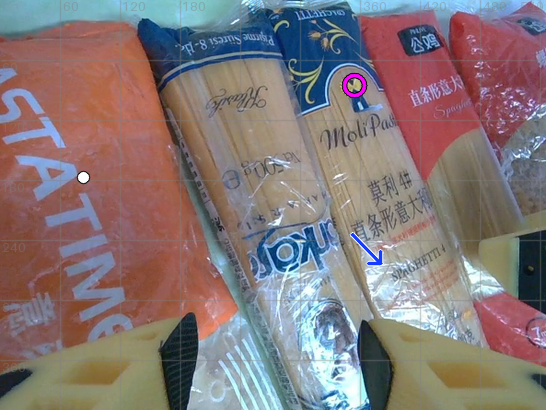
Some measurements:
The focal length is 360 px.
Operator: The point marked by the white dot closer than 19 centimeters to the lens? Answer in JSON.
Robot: {"value": true}
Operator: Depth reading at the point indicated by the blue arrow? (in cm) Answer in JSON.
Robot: {"value_cm": 21.5}
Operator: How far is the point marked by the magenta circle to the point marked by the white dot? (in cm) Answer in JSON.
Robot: {"value_cm": 16.7}
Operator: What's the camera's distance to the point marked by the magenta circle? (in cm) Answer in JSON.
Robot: {"value_cm": 22.2}
